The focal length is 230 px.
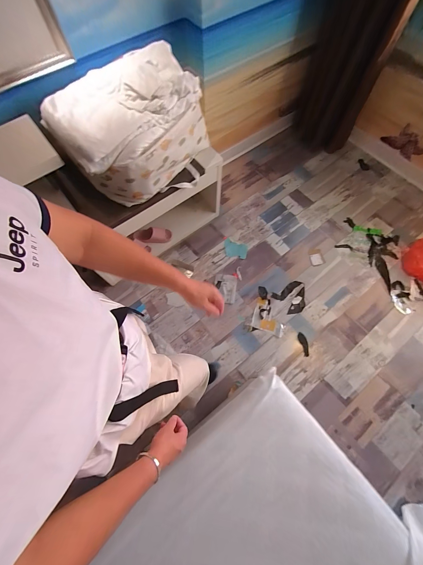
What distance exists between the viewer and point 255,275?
152.5 cm

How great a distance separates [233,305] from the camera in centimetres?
145.6

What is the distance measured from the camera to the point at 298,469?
0.703 metres

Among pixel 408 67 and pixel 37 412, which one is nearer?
pixel 37 412

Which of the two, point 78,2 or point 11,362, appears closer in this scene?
point 11,362

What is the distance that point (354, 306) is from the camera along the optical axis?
4.742 feet

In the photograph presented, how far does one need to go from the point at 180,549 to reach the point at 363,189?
220.7 centimetres

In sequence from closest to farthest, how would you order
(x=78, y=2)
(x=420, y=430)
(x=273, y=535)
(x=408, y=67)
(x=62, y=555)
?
(x=62, y=555)
(x=273, y=535)
(x=78, y=2)
(x=420, y=430)
(x=408, y=67)

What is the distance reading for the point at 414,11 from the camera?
1.207 metres

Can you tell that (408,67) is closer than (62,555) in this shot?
No

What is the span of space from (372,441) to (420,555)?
1.900 ft

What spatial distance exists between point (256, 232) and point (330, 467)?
1.334 metres

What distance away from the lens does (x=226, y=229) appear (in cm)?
167.1

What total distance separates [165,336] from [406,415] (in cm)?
136.3

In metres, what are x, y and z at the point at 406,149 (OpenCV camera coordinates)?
(1.399, -0.957, 1.678)

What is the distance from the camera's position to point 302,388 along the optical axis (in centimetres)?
128.3

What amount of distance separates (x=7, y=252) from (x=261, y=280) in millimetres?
1390

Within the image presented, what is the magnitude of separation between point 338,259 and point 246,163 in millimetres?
1028

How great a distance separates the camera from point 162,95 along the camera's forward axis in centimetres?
100.8

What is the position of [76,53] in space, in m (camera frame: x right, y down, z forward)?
(-0.569, -0.963, 0.980)

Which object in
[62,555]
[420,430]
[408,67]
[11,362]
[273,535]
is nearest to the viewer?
[11,362]

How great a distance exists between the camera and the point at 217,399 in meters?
1.270

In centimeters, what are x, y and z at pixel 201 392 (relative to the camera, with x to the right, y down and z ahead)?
(-3.7, 41.5, 87.9)
